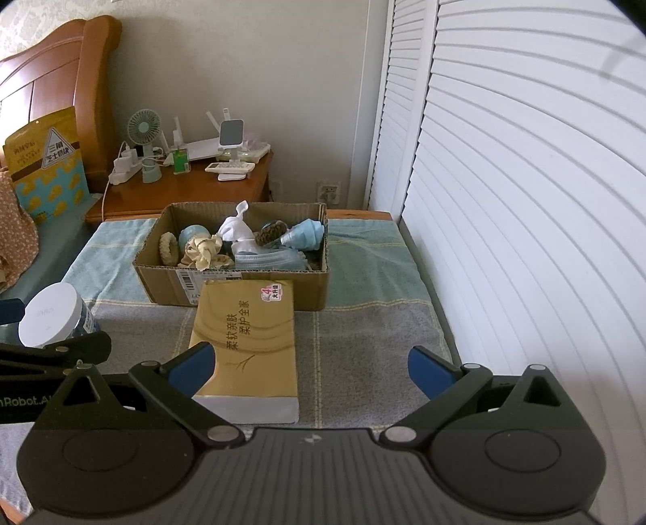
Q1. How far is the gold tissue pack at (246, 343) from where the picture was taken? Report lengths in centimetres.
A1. about 24.5 cm

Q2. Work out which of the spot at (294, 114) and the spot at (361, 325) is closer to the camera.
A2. the spot at (361, 325)

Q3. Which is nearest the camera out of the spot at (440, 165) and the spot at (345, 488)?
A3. the spot at (345, 488)

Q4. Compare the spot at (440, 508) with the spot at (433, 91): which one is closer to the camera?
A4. the spot at (440, 508)

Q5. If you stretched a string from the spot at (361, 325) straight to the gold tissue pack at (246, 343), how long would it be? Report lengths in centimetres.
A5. about 14.3 cm

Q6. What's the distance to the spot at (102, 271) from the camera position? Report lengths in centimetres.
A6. about 38.7 cm

